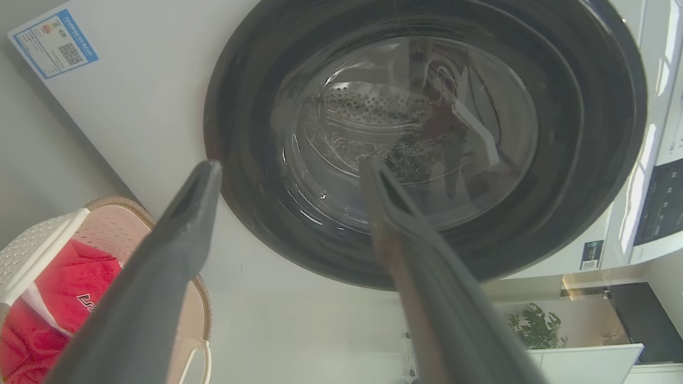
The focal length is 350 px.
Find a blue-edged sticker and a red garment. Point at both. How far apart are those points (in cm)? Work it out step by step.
Blue-edged sticker: at (53, 44), depth ≈ 44.3 cm
Red garment: at (76, 278), depth ≈ 43.9 cm
Offset in the image plane ≈ 30.1 cm
Depth offset = 44.3 - 43.9 = 0.4 cm
Total distance = √(offset in the image plane² + depth offset²) = √(30.1² + 0.4²) = 30.1 cm
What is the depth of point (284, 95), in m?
0.408
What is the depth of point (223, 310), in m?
0.813
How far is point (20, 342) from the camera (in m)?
0.366
